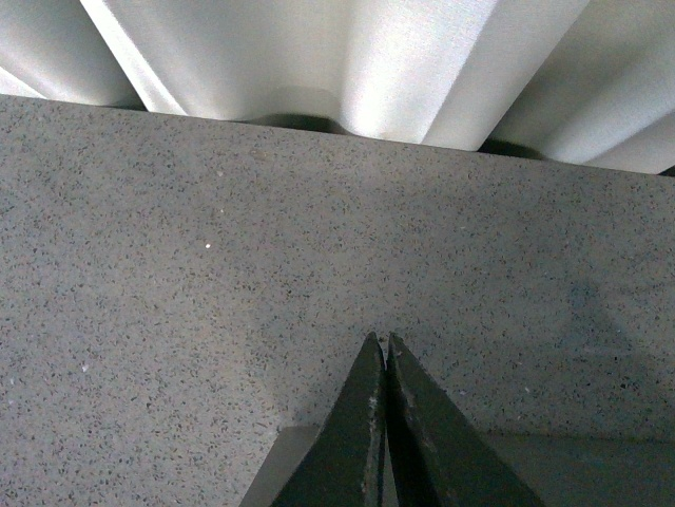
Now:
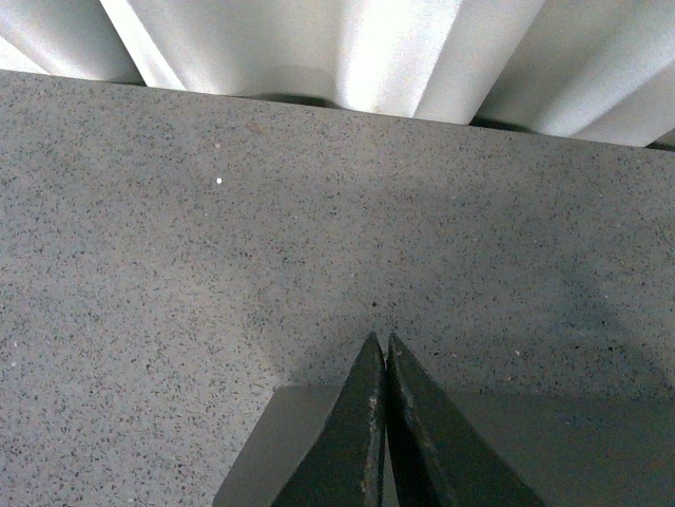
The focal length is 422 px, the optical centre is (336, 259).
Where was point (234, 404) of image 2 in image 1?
[237, 444]
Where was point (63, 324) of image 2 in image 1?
[61, 361]
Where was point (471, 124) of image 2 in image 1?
[480, 150]
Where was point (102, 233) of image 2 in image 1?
[102, 266]
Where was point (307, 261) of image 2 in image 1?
[311, 295]
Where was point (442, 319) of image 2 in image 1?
[450, 355]
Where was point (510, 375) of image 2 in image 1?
[520, 414]
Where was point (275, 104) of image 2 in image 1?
[280, 129]
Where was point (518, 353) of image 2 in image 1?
[527, 389]
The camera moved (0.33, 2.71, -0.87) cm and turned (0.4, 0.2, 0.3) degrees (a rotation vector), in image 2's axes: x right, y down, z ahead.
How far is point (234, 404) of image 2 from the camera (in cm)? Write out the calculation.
In image 1: (237, 444)
Lens distortion: small
With the camera's turn undone = (237, 444) rotated by (-0.4, -0.2, -0.3) degrees = (236, 448)
Disparity in y = 448 - 404 = 44 px
Pixels from centre = 448 - 259 = 189 px
Depth = (focal length · move down - pixels from centre · move ahead) / disparity = (422 · 2.71 - 189 · (-0.87)) / 44 = (1143.62 - (-164.43)) / 44 = 1308.05 / 44 = 29.7 cm
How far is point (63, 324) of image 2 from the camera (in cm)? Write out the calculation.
In image 1: (61, 361)
Lens distortion: small
With the camera's turn undone = (61, 361) rotated by (-0.4, -0.2, -0.3) degrees = (59, 366)
Disparity in y = 366 - 324 = 42 px
Pixels from centre = 366 - 259 = 107 px
Depth = (focal length · move down - pixels from centre · move ahead) / disparity = (422 · 2.71 - 107 · (-0.87)) / 42 = (1143.62 - (-93.09)) / 42 = 1236.71 / 42 = 29.4 cm
